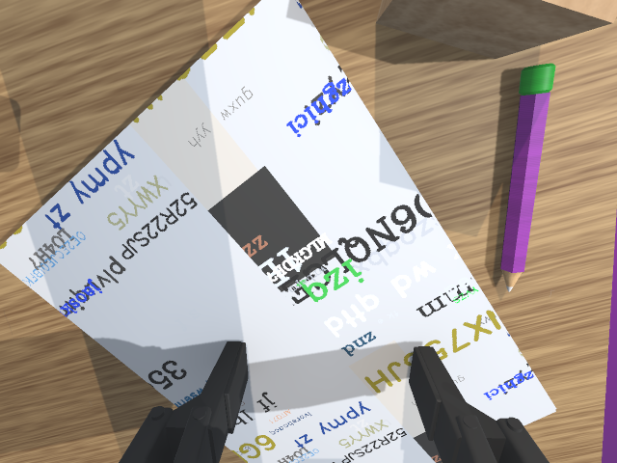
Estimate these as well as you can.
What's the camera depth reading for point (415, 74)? 4.6 in
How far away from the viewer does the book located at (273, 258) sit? 5.2 in
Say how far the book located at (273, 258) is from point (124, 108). 3.3 in
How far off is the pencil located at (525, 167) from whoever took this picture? 4.7 in
